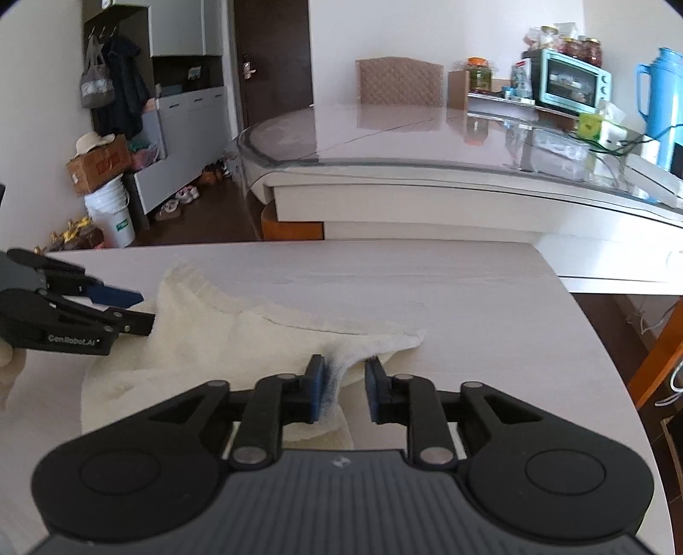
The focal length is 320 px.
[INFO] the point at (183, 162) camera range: 2.228 metres
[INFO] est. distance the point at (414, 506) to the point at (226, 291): 0.268 metres
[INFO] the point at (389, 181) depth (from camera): 0.284 metres
